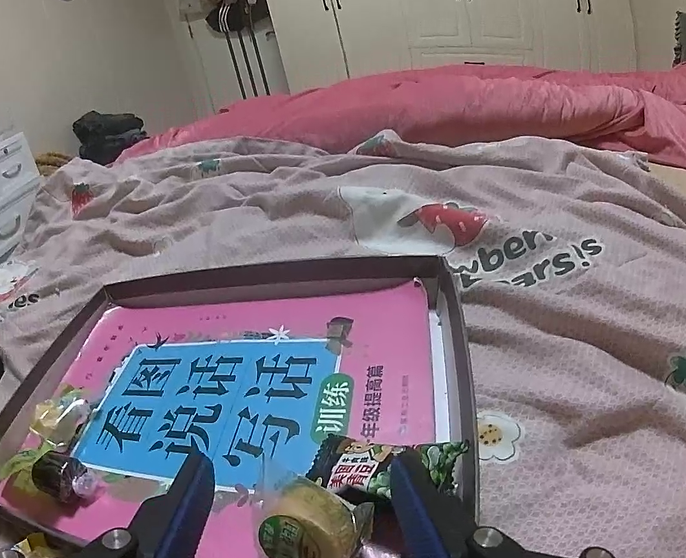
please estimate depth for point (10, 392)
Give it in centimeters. 26.6
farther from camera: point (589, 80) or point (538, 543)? point (589, 80)
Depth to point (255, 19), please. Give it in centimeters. 262.7
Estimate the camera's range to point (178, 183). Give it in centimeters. 57.2
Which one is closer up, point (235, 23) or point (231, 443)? point (231, 443)
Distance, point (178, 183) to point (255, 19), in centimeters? 285.6
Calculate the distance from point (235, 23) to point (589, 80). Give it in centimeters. 271.1
